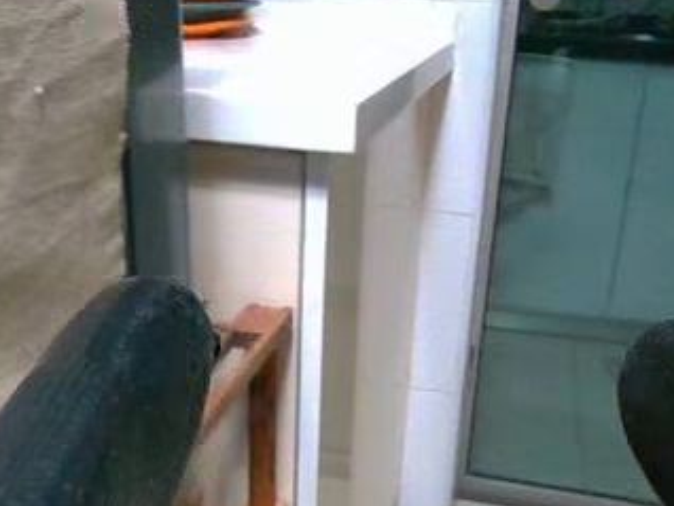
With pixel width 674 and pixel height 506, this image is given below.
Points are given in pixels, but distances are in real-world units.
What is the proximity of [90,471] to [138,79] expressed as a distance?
0.36 meters

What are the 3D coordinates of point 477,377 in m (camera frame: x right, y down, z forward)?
(0.205, 0.186, 1.248)

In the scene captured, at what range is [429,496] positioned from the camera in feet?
3.75

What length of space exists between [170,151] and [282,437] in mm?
296

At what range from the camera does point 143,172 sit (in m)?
0.41

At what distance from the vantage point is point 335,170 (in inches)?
24.05

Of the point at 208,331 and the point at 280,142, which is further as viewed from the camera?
the point at 280,142

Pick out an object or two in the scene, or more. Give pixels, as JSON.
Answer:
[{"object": "white counter", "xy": [314, 75]}]

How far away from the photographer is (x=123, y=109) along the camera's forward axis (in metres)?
0.38

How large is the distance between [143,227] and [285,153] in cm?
19.7

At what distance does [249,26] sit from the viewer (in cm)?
96.5

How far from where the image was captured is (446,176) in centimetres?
103.1

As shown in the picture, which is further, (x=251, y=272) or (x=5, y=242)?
(x=251, y=272)

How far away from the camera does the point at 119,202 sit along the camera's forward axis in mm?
390

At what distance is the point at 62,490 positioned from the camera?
6.2 centimetres

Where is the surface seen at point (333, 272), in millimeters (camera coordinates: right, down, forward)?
(-5, 15, 646)

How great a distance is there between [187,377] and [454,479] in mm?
1103
